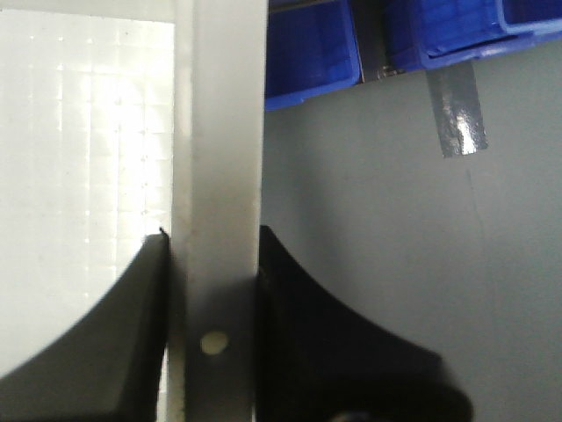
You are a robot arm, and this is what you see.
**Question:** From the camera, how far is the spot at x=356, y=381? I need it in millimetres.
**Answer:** 54

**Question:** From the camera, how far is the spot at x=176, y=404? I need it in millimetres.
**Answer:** 96

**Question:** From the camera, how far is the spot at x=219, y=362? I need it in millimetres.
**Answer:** 96

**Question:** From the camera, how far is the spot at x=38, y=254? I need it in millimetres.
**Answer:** 275

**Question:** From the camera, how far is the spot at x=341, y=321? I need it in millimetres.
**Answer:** 75

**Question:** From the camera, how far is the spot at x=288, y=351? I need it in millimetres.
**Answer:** 69

